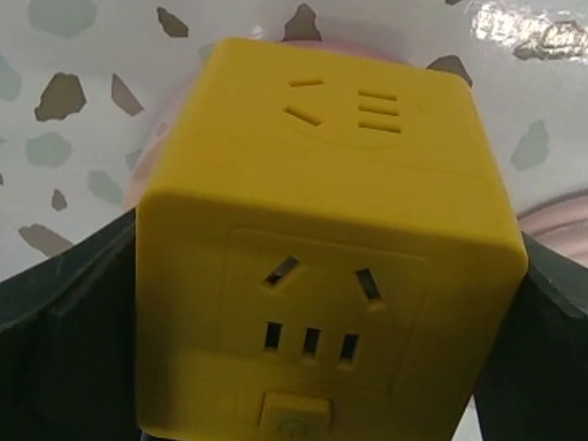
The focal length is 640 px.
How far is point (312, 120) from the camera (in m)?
0.113
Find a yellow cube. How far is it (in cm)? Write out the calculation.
Position in the image: (330, 268)
Opposite edges: (137, 227), (516, 286)
Size in the image = √((516 − 137)² + (286 − 227)²) = 384 px
True size ≈ 5.8 cm
Distance from the camera = focal length × true size ÷ size in the image = 640 × 5.8 ÷ 384 = 9.7 cm
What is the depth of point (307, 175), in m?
0.099
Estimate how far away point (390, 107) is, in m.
0.118
